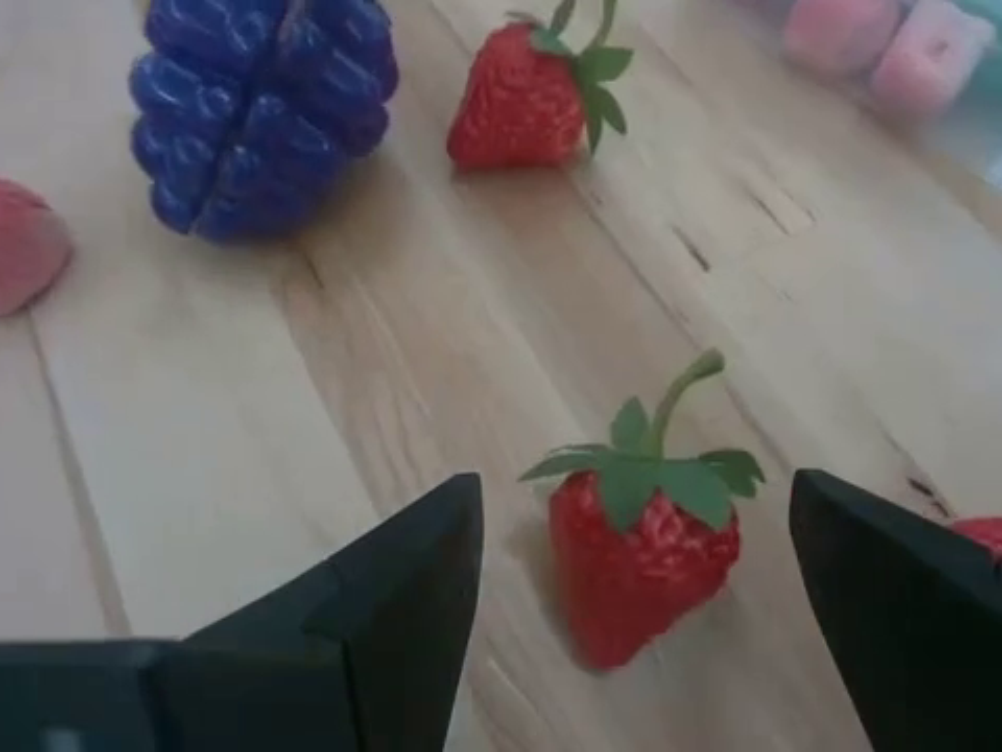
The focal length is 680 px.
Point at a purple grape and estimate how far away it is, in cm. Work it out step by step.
Pixel: (264, 105)
Edges: (134, 121), (387, 121)
Size in the image = 387 − 134 = 253 px
True size ≈ 5.0 cm
Distance = focal length × true size ÷ size in the image = 680 × 5.0 ÷ 253 = 13.4 cm
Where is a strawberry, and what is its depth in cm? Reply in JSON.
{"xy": [637, 531], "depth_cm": 10.4}
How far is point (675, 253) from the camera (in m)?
0.169
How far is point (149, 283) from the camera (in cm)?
14.5
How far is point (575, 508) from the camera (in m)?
0.111
